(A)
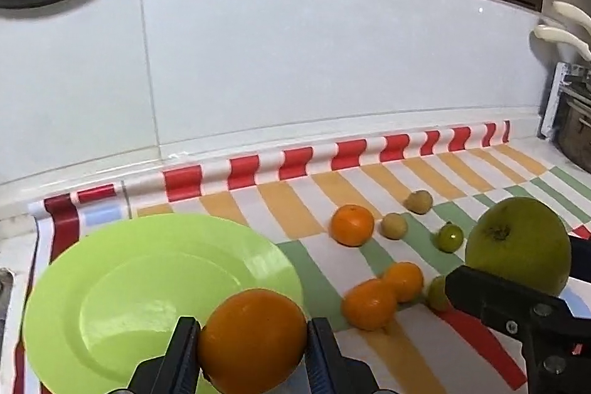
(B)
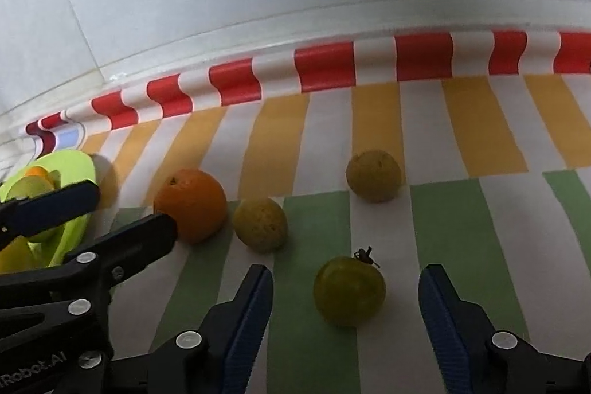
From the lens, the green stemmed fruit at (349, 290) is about 0.127 metres away.
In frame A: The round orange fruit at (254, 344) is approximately 0.034 metres in width.
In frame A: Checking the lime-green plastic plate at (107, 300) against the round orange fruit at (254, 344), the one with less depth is the round orange fruit.
